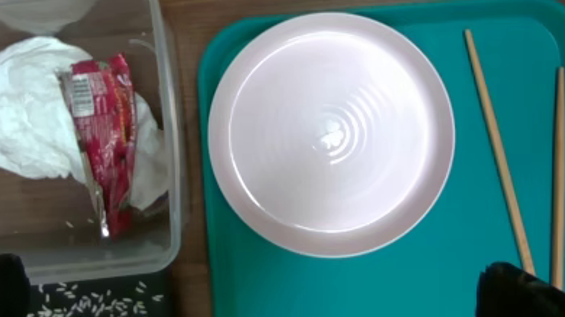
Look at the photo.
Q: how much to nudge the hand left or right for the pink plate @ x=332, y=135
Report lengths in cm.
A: Right 6.2 cm.
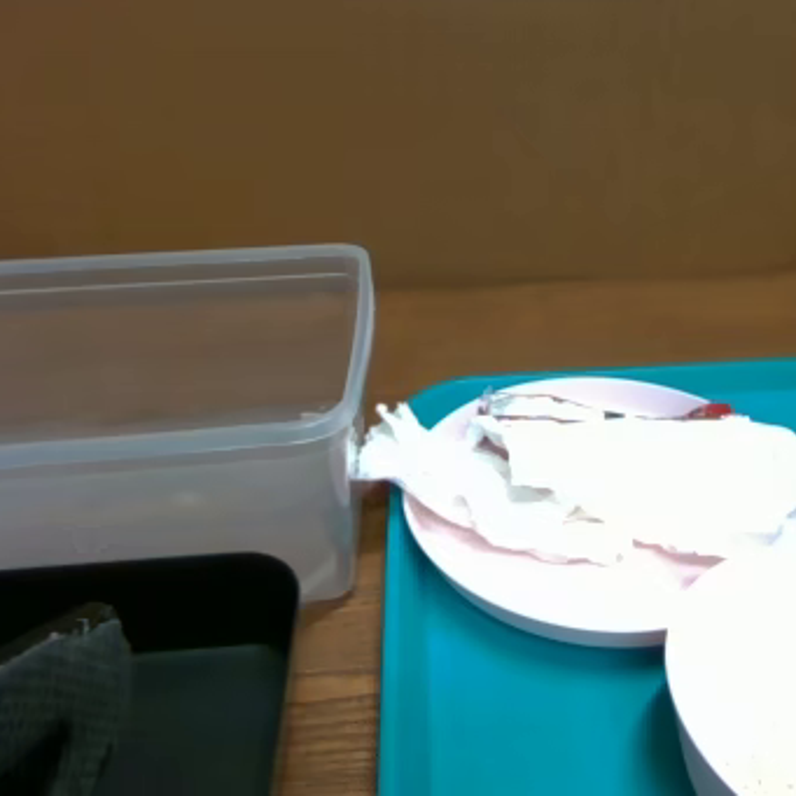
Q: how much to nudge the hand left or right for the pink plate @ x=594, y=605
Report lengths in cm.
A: Right 4.1 cm.
